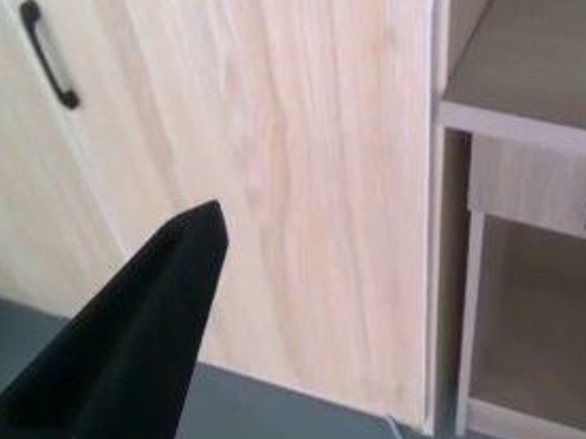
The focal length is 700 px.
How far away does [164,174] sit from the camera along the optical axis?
2.584 ft

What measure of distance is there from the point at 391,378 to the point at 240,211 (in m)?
0.31

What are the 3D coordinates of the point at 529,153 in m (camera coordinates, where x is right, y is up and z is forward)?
(0.201, 0.056, 0.569)

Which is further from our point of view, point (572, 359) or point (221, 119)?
point (572, 359)

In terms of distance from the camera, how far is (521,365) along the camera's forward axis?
950 mm

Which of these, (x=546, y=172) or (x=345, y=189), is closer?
(x=546, y=172)

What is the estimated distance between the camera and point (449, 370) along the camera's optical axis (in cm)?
91.0

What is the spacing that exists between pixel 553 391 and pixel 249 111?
1.917 ft

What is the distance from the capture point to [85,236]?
3.118ft

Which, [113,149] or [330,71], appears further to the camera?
[113,149]

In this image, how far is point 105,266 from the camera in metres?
0.98

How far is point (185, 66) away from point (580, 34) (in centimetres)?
35.8

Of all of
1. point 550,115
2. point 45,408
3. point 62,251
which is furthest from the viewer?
point 62,251

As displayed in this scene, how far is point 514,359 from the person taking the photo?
0.96 m

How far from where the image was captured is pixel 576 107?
54.3 cm

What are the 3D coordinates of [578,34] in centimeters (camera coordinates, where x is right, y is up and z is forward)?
(25.9, 16.9, 60.5)

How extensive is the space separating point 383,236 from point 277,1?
0.842 ft

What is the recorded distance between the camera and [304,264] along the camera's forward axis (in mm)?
795

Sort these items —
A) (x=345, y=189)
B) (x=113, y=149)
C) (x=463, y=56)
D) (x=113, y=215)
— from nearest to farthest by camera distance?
(x=463, y=56), (x=345, y=189), (x=113, y=149), (x=113, y=215)

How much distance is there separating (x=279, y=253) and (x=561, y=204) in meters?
0.33

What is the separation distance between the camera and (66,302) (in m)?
1.12

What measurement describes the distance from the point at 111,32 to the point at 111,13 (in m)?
0.02

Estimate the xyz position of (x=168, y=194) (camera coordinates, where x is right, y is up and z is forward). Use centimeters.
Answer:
(-13.1, 2.6, 80.9)
